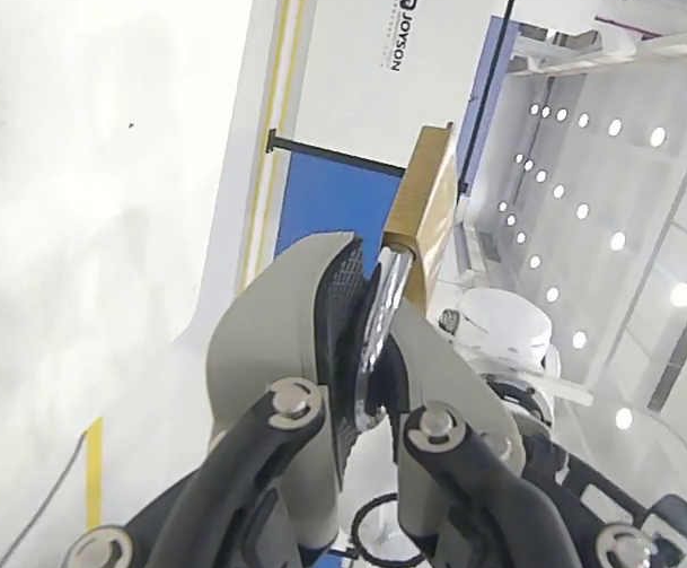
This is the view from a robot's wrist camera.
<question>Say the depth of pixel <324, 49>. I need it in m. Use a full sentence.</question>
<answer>The camera sees pixel <324, 49> at a depth of 2.904 m.</answer>
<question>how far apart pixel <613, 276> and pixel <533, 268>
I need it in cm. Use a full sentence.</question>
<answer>The distance separating pixel <613, 276> and pixel <533, 268> is roughly 211.9 cm.</answer>
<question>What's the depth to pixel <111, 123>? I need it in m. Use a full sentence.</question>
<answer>Along the camera's viewing axis, pixel <111, 123> is 0.385 m out.</answer>
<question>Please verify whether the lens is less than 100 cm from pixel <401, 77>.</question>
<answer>No</answer>
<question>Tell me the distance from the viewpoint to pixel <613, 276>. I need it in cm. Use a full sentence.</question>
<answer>Pixel <613, 276> has a depth from the camera of 1022.4 cm.</answer>
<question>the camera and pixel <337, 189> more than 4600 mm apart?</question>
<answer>No</answer>
